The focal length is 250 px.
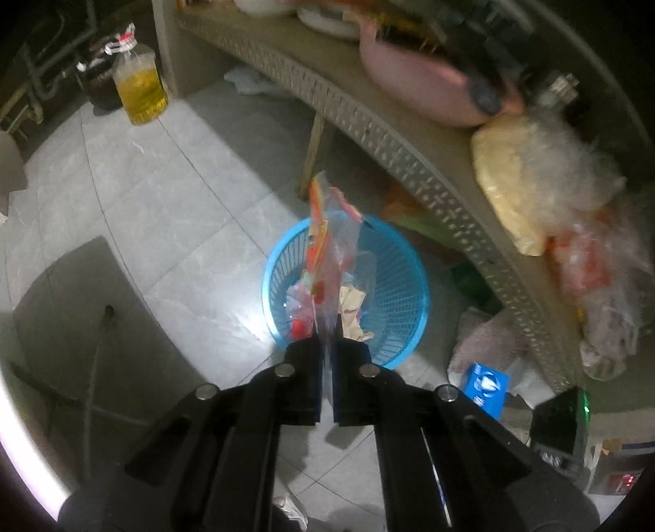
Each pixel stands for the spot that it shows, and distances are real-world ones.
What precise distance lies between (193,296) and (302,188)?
35.2 cm

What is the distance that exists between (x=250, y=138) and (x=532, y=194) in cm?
69.2

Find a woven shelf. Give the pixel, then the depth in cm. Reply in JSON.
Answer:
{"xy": [368, 119], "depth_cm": 27.0}

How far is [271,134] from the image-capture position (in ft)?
2.174

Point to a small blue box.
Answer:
(484,382)

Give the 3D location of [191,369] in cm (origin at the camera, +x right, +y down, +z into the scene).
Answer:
(-29.5, 23.1, 44.2)

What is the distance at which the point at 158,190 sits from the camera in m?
0.538

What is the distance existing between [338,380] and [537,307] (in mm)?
313

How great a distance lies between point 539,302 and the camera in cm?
23.9

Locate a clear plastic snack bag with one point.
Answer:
[331, 228]

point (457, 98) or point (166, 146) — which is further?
point (166, 146)

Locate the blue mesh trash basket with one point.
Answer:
[403,262]

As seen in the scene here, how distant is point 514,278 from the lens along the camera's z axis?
25.0 cm

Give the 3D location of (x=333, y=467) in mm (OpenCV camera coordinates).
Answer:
(9, 477, 435)

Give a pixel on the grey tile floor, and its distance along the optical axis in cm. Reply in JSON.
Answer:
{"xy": [163, 196], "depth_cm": 53.7}

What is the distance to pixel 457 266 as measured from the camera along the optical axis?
1.929ft

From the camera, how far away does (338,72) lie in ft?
0.914

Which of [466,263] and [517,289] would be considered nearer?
[517,289]

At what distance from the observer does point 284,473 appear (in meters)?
0.407

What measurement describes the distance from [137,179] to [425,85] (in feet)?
2.384

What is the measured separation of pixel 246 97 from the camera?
69.4 centimetres

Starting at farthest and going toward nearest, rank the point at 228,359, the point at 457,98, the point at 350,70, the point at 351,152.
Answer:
the point at 351,152
the point at 228,359
the point at 350,70
the point at 457,98
